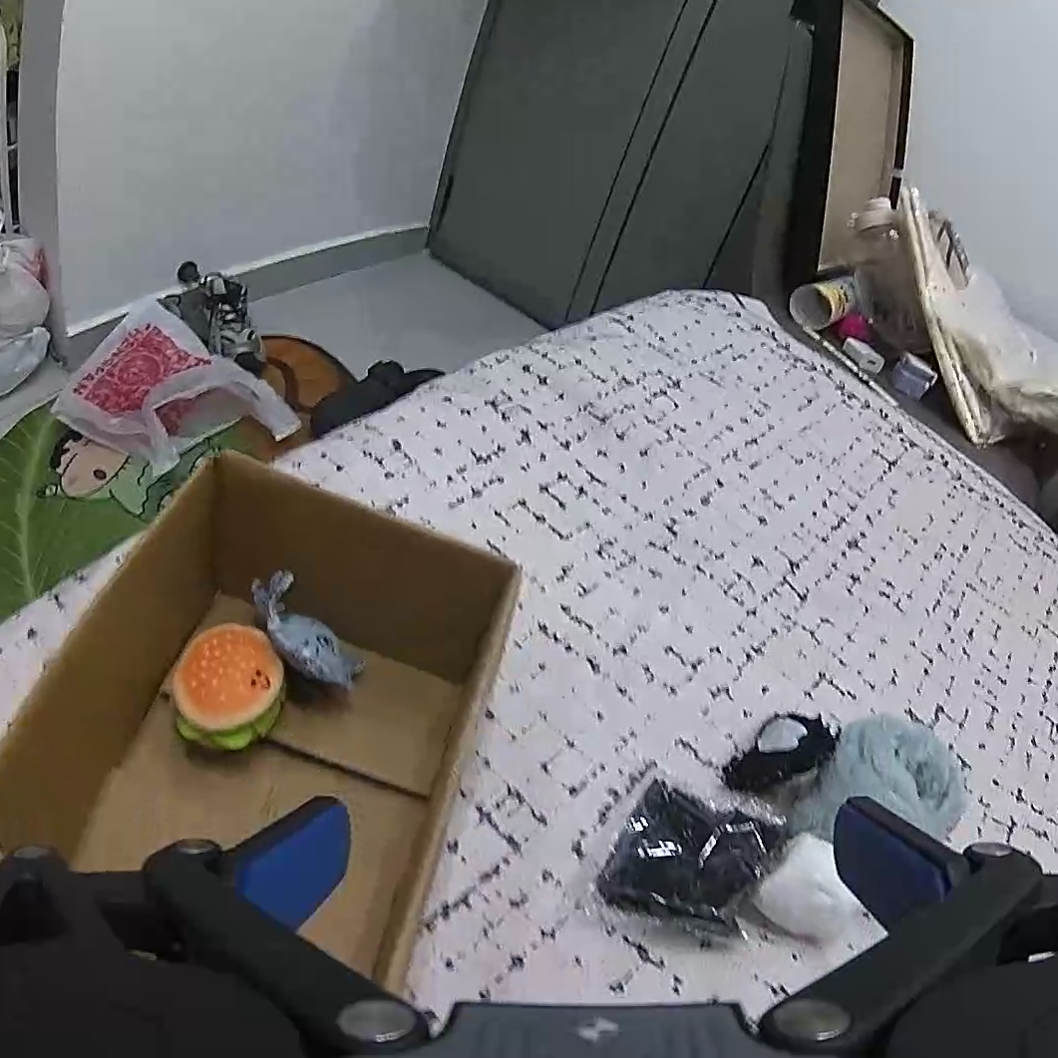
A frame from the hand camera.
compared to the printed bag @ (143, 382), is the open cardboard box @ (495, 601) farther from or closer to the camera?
closer

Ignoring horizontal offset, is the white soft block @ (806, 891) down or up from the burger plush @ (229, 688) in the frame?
down

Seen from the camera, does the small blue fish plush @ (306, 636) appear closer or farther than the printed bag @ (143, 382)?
closer

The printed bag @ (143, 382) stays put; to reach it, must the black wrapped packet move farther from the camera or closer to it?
farther

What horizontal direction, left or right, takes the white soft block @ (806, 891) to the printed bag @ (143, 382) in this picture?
left

